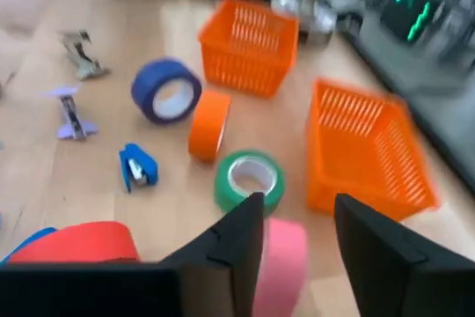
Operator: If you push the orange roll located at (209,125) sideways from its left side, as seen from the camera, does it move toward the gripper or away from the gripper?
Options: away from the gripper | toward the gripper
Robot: toward the gripper
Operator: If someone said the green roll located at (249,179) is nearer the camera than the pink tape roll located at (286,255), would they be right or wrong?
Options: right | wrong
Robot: wrong
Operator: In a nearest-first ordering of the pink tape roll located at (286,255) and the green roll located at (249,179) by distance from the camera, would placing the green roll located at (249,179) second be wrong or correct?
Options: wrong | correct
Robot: correct
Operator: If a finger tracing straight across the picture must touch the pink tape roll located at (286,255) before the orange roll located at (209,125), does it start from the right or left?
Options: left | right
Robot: right
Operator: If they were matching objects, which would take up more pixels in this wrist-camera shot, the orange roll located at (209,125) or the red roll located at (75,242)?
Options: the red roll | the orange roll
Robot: the red roll
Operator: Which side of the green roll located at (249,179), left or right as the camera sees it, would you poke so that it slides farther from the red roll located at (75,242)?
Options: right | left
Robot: left
